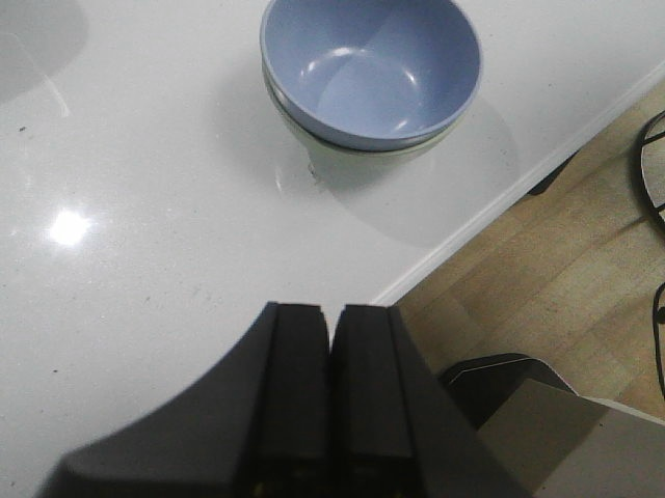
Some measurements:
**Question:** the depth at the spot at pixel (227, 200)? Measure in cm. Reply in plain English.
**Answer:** From the viewpoint of this photo, the spot at pixel (227, 200) is 34.0 centimeters away.

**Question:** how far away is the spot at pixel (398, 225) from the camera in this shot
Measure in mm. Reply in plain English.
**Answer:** The spot at pixel (398, 225) lies at roughly 340 millimeters from the camera.

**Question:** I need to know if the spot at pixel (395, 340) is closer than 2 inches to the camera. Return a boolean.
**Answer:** False

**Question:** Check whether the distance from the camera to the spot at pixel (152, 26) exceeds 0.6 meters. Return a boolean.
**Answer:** False

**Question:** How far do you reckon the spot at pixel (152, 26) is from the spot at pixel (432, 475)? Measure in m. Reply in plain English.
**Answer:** From the spot at pixel (152, 26) to the spot at pixel (432, 475) it is 0.404 meters.

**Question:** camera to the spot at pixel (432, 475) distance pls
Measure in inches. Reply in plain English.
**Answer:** The spot at pixel (432, 475) appears at a camera distance of 2.6 inches.

